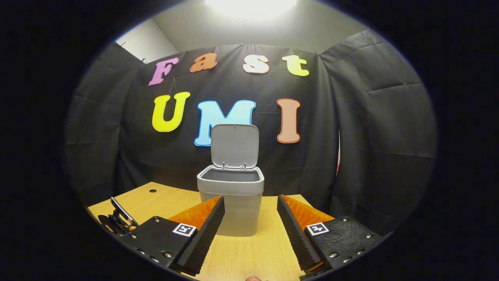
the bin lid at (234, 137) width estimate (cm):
18.9
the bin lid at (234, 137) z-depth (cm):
48.1
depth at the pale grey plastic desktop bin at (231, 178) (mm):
497
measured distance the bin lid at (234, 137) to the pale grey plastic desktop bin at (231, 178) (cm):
19.6
